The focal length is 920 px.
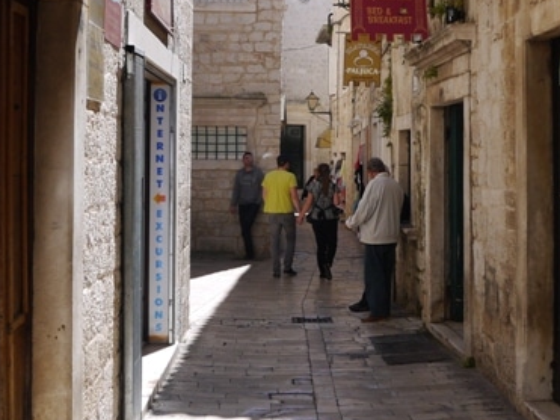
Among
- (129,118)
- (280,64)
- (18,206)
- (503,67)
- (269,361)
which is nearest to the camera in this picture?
(18,206)

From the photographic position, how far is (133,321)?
213 inches

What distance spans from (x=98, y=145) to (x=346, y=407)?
111 inches

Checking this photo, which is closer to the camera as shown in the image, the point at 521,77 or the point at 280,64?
the point at 521,77

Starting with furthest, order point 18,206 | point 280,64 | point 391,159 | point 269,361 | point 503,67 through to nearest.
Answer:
point 280,64 → point 391,159 → point 269,361 → point 503,67 → point 18,206

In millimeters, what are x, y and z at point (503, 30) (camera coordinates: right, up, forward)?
(1634, 1306, 6587)

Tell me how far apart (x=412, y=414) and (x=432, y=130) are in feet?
11.6

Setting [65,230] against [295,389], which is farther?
[295,389]

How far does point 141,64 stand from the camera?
549 centimetres

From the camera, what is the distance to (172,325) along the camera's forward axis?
8059mm

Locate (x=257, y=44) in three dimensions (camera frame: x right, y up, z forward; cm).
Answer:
(-42, 307, 1691)

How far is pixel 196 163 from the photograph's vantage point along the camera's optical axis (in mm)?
16600

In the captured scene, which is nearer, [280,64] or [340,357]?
[340,357]

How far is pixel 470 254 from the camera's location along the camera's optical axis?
7.70 metres

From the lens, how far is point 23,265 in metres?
3.96

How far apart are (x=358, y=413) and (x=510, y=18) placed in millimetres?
2929

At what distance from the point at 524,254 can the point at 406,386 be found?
5.12 feet

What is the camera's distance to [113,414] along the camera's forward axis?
5226 millimetres

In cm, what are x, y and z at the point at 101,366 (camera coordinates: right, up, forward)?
(-91, -80, 484)

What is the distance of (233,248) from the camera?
53.7 feet

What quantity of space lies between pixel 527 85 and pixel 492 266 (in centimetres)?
156

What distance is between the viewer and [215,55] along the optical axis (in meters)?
16.8

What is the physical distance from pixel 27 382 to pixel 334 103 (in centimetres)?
2543
